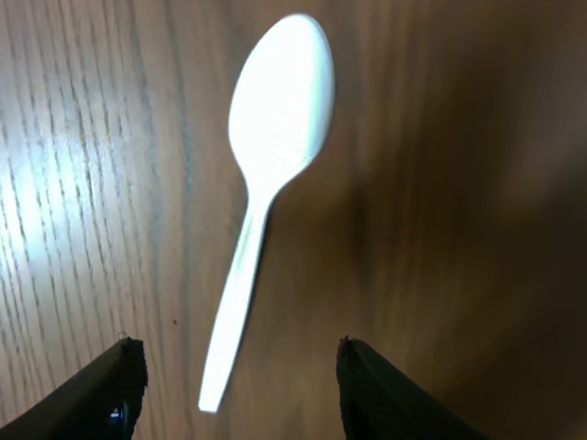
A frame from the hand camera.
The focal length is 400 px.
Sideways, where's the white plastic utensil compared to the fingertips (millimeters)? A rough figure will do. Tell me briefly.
Looks like 19 millimetres to the right.
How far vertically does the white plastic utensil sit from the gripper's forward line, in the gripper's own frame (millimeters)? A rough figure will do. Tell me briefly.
Approximately 49 millimetres up.
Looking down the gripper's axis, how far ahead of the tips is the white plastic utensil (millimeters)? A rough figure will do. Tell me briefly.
The white plastic utensil is 87 millimetres ahead.
